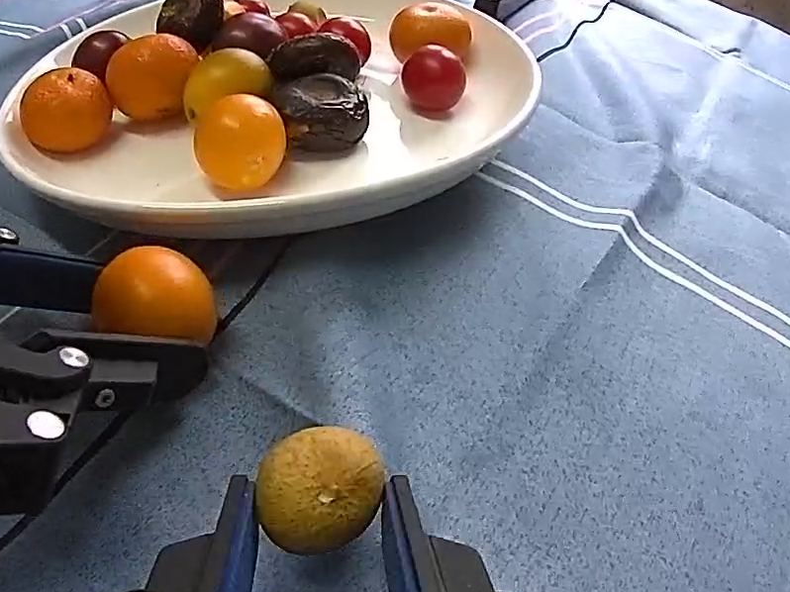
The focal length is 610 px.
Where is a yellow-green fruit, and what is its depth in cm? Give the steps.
Pixel: (319, 481)
Edges: (255, 490), (382, 490)
Span in the image = 382 - 255 = 127 px
True span ~ 2.5 cm
Depth = focal length * true span / span in the image = 610 * 2.5 / 127 = 12.0 cm
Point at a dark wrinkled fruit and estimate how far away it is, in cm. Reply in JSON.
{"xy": [325, 111], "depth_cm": 23.2}
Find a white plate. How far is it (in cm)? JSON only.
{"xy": [144, 182], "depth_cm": 24.0}
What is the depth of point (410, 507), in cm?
10.7
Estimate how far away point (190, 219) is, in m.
0.182
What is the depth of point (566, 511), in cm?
14.6
